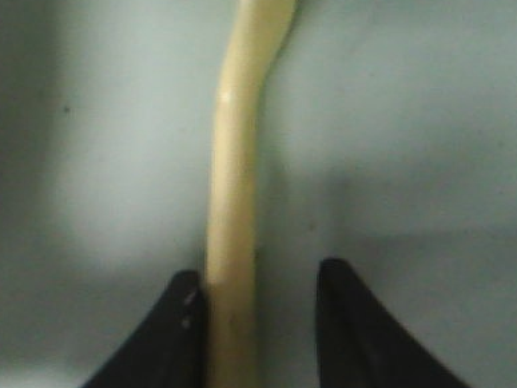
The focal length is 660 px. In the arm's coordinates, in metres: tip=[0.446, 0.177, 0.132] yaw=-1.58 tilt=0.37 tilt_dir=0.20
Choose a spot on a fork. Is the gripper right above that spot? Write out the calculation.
Fork: pixel (237, 165)
Spot straight below the gripper: (272, 313)
Gap right in the image ≈ -0.005 m
Gap up in the image ≈ 0.027 m
Image right, in the arm's axes = (cos(yaw), sin(yaw)) = (cos(-1.58), sin(-1.58)) = (-0.009, -1.000)
Image up, in the arm's axes = (-sin(yaw), cos(yaw)) = (1.000, -0.009)
Move = gap right × image right + gap up × image up = -0.005 × (-0.009, -1.000) + 0.027 × (1.000, -0.009) = (0.027, 0.005) m
New position = tip + move = (0.446, 0.177) + (0.027, 0.005) = (0.473, 0.182) m
Distance to move = √(0.027² + 0.005²) = 0.027 m
Lined up (within 0.02 m)? 0.027 ≥ 0.02, so no
